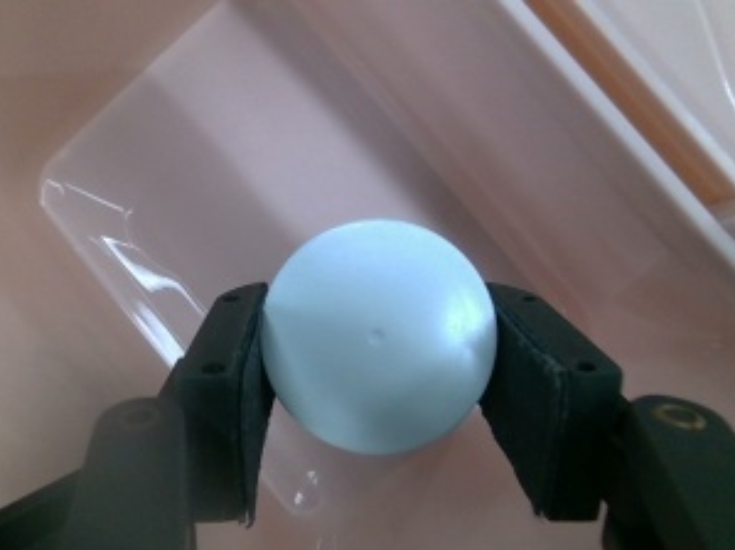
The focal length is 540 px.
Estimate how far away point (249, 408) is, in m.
0.081
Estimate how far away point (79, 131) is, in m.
0.236
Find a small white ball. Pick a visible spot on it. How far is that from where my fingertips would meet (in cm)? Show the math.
Where the fingertips would meet: at (367, 335), depth ~ 11.2 cm
Small white ball: at (379, 327), depth ~ 8.8 cm
Forward = object depth - fingertip depth = 8.8 - 11.2 = -2.4 cm
Right of the fingertips ~ 0.0 cm
Down from the fingertips ~ -0.3 cm
Straight-line distance = sqrt(forward**2 + right**2 + down**2) = sqrt((-2.4)**2 + 0.0**2 + (-0.3)**2) = 2.4 cm
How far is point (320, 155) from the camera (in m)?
0.227
